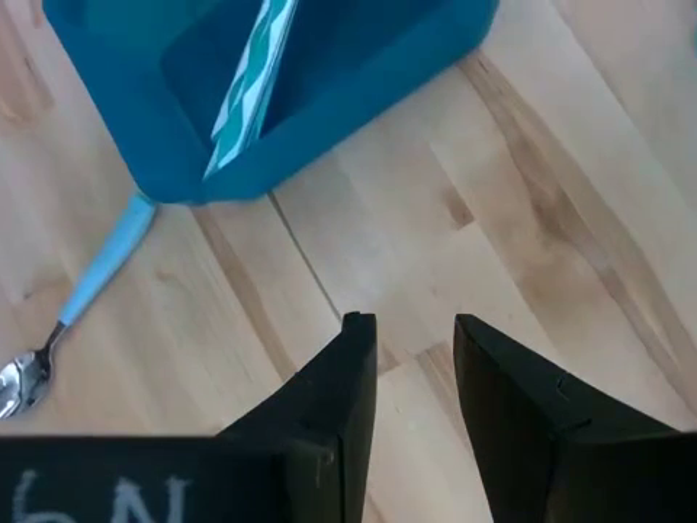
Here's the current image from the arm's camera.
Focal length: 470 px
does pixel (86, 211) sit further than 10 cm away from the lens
yep
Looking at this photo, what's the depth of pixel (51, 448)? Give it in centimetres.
about 3.6 cm
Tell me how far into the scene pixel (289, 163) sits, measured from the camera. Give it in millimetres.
about 236 mm
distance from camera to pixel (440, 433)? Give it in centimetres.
about 23.5 cm
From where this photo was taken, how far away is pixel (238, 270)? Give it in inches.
about 10.4 in
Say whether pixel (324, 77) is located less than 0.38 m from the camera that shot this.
yep
